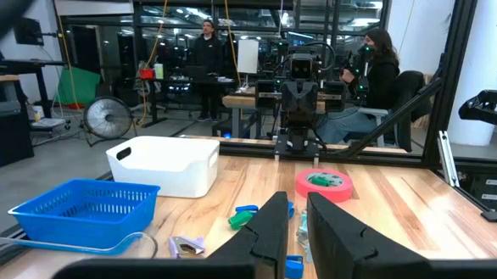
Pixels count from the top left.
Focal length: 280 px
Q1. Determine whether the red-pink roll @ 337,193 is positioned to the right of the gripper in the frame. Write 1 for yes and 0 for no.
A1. 1

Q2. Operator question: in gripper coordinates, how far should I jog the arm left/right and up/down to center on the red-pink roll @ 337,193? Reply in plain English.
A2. Aligning the claw with the red-pink roll @ 337,193 in the gripper's frame takes 11.4 cm to the right and 19.6 cm down.

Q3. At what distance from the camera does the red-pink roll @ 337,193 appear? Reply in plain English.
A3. From the look of it, the red-pink roll @ 337,193 is 53.1 cm from the camera.

